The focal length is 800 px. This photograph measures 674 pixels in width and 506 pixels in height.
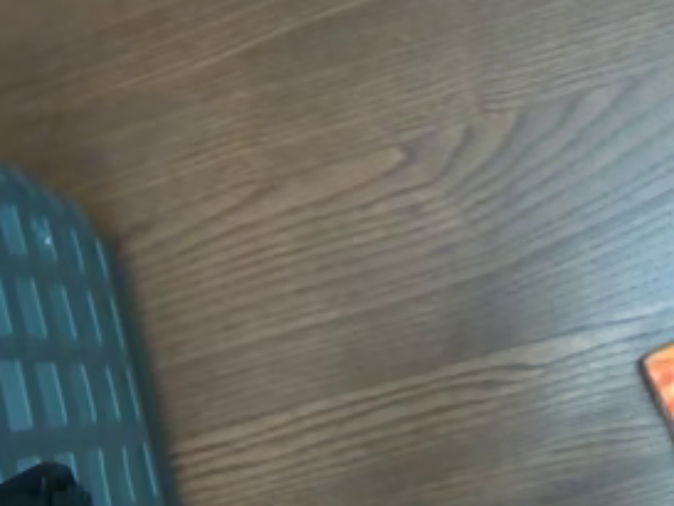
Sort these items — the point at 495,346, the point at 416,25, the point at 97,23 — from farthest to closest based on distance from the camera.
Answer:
the point at 97,23, the point at 416,25, the point at 495,346

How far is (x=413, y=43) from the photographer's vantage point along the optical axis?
448mm

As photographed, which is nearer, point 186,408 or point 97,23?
point 186,408

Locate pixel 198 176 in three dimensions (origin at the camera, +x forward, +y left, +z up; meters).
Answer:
(0.476, 0.074, 0.043)

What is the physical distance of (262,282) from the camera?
455mm

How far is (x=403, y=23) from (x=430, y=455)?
0.237 m

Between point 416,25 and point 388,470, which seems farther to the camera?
point 416,25

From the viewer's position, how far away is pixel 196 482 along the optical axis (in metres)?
0.451

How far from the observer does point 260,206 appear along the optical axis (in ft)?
1.516

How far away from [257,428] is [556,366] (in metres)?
0.161

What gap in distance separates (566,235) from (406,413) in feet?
0.409

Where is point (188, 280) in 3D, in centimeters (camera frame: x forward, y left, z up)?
(46.9, 7.8, -1.5)

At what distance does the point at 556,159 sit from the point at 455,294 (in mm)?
90

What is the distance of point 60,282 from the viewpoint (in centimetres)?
39.0

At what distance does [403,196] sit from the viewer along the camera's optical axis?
17.23 inches

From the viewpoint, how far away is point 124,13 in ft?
1.658

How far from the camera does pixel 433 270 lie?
42.7 cm

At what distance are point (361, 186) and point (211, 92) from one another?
10.7 cm

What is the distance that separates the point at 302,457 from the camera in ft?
1.429

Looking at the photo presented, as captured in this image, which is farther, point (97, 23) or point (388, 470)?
point (97, 23)

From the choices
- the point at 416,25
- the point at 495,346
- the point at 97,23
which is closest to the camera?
the point at 495,346

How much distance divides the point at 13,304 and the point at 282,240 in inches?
5.82

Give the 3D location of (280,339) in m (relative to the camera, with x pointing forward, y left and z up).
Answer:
(0.448, 0.028, -0.046)
